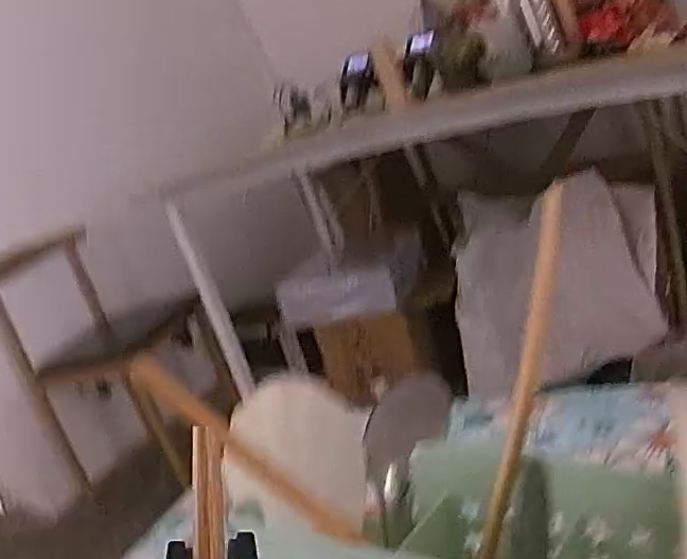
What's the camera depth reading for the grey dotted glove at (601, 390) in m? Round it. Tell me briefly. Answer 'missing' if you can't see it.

missing

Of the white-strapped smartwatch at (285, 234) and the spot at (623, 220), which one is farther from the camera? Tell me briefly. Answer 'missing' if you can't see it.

missing

Tell me the distance between the camera and the cluttered white shelf table at (478, 110). (in m) Round it. Use a full sentence. Answer 'missing' if you can't see it.

The camera is separated from the cluttered white shelf table at (478, 110) by 1.0 m.

